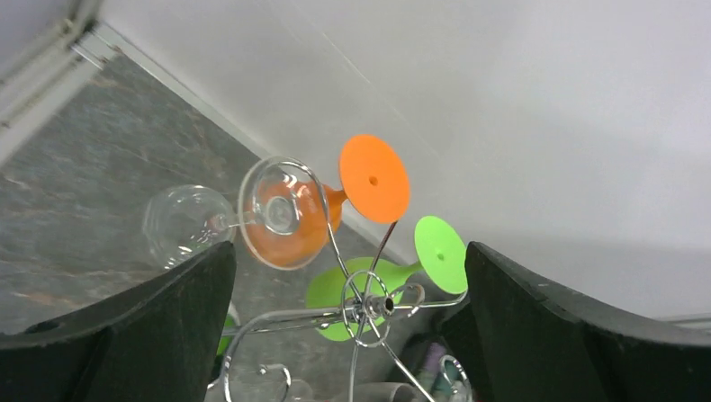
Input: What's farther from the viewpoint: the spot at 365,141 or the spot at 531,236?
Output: spot at 531,236
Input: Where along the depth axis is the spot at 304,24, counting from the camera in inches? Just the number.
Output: 19.9
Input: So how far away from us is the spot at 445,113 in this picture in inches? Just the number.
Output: 22.7
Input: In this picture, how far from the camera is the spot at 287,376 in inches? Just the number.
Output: 22.7
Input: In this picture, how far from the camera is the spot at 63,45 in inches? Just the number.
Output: 20.0
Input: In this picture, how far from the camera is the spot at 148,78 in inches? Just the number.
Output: 22.6
